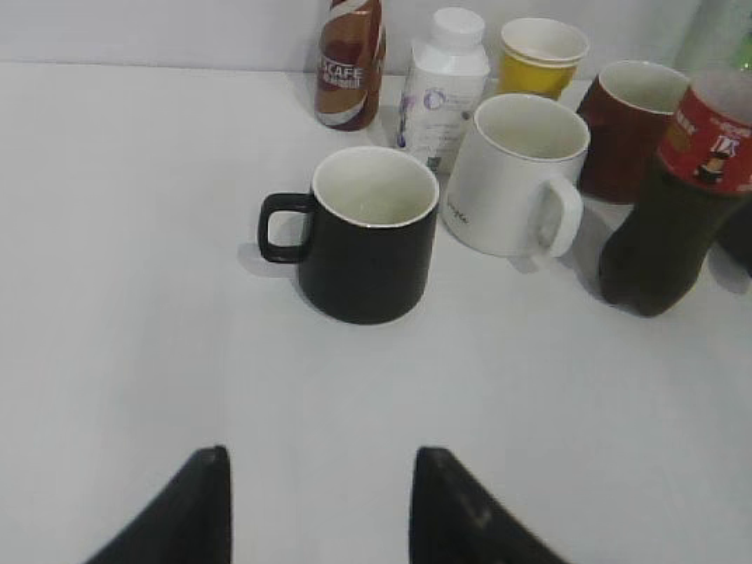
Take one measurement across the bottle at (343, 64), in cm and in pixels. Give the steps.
Actual size ≈ 5.2 cm
Endpoints: (319, 63), (382, 66)
Size in pixels = √((382 − 319)² + (66 − 63)²) = 63 px
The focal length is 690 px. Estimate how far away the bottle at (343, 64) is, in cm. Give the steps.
Depth = focal length × actual size ÷ size in pixels = 690 × 5.2 ÷ 63 = 57.0 cm
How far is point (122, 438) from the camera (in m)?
0.39
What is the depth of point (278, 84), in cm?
65.6
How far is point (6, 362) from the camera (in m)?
0.42
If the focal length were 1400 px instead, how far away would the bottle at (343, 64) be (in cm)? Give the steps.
Depth = focal length × actual size ÷ size in pixels = 1400 × 5.2 ÷ 63 = 115.6 cm
